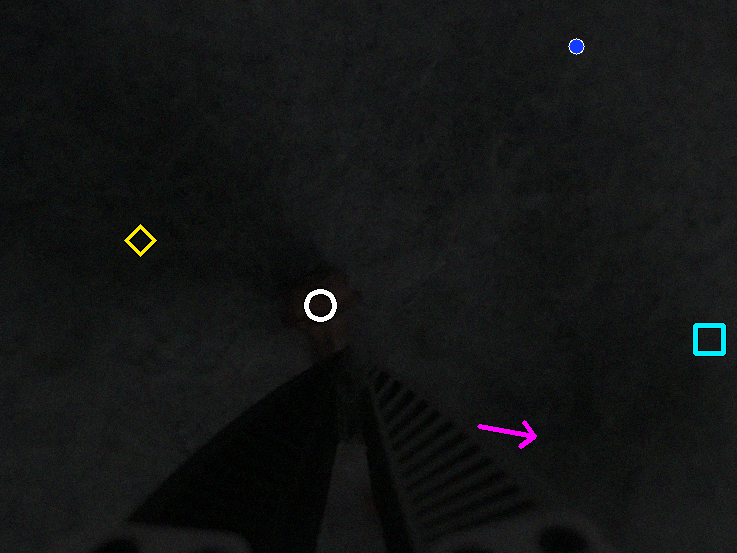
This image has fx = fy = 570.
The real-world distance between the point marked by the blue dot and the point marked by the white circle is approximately 4 inches.
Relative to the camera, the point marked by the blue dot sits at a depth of 6 inches.
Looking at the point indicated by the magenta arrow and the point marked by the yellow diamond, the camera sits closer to the point marked by the yellow diamond.
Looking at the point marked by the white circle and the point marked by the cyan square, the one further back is the point marked by the cyan square.
